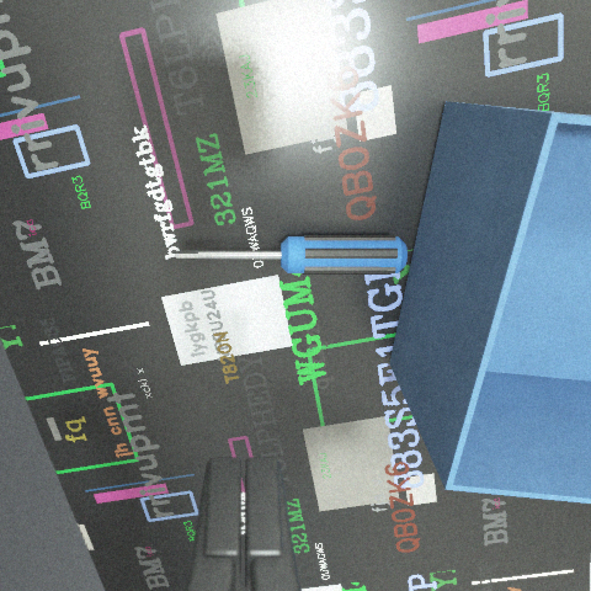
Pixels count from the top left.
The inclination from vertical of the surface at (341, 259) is 84 degrees.
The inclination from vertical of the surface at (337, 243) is 36 degrees.
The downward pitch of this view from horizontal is 68 degrees.
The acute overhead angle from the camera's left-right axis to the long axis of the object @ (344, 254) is 1 degree.
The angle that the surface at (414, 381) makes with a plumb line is 0 degrees.
